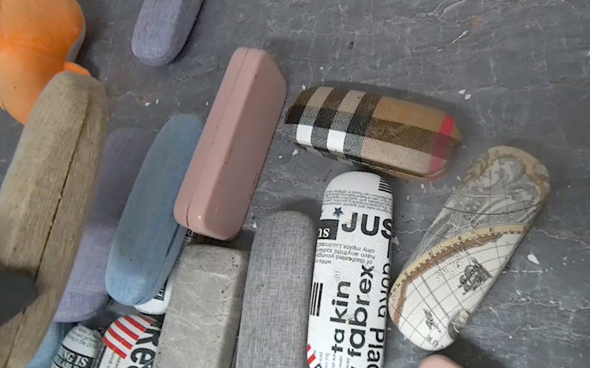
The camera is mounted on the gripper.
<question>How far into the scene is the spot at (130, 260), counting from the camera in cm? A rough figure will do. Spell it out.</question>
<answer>thirty-five centimetres</answer>
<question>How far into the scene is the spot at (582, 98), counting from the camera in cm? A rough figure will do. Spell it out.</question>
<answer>twenty-eight centimetres</answer>
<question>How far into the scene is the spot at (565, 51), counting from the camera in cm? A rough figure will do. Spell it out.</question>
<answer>thirty centimetres</answer>
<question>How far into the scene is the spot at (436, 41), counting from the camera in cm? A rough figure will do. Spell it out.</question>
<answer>thirty-six centimetres</answer>
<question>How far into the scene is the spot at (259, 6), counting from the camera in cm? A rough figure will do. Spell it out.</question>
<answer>forty-eight centimetres</answer>
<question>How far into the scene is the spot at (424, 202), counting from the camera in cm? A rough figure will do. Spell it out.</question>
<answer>thirty-one centimetres</answer>
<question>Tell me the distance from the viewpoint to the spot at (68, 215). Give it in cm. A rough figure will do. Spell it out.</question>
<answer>twenty-five centimetres</answer>
